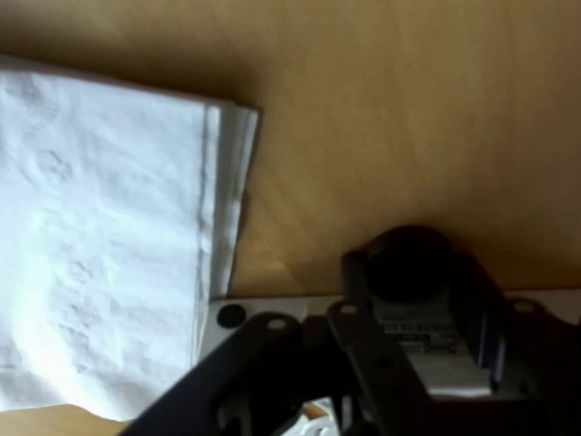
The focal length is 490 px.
Query: Am I right that the point at x=227, y=353 is closer to the camera than the folded napkins @ x=78, y=235, or not? Return JSON.
Result: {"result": true}
Query: What's the z-distance of the printed label @ x=420, y=335 from the camera (meters)? Return JSON.
Result: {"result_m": 0.161}
Query: How far from the camera would you say the point at x=74, y=73 is (meters)? Return JSON.
Result: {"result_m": 0.123}
Query: depth of the point at x=200, y=33
Report lengths in meters. Return JSON.
Result: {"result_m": 0.115}
